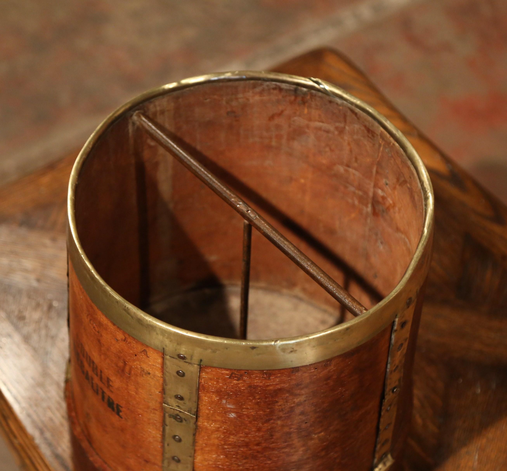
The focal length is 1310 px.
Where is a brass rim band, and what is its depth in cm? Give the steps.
Location: (252, 348)
Edge pixels: (77, 277), (430, 249)
Apparent span = √((430 - 77)² + (277 - 249)²) = 354 px
Real span ≈ 29.4 cm
Depth = focal length · real span / apparent span = 1310 · 29.4 / 354 = 108.8 cm
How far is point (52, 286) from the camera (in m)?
1.511
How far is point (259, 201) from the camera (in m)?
1.440
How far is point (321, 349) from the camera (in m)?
1.076
